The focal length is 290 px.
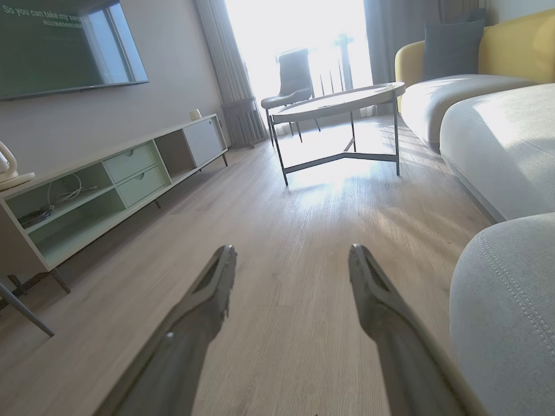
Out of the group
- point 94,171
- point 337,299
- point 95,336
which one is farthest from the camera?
point 94,171

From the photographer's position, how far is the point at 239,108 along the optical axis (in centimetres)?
350.7

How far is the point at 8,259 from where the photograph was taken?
126.7 centimetres

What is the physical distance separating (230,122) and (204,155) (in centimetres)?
123.6

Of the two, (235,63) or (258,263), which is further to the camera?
(235,63)

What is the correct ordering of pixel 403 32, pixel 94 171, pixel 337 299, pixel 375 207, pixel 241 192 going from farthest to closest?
1. pixel 403 32
2. pixel 241 192
3. pixel 94 171
4. pixel 375 207
5. pixel 337 299

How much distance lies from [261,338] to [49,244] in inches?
52.14

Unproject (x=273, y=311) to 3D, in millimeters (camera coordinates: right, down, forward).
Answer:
(-12, 319, 887)

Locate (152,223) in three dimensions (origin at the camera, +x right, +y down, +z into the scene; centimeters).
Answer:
(-83.3, 10.3, 194.6)

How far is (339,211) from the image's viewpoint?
137.0 cm

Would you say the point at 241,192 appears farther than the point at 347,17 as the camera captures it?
No

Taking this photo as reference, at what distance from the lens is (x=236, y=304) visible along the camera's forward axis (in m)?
0.961

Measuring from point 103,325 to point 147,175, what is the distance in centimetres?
106.3

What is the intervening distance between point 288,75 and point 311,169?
5.812ft

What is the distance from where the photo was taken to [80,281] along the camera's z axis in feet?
4.796

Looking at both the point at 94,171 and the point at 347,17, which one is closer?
the point at 94,171

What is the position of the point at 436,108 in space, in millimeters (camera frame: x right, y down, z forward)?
(899, -559, 1563)

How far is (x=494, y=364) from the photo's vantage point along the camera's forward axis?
1.118 feet

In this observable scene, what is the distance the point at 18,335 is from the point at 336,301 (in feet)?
4.175

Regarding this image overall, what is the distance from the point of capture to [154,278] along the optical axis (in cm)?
127.9

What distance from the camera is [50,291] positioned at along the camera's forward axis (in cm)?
143.7

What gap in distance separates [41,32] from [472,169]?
2.336 m

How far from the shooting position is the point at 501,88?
1.386 metres
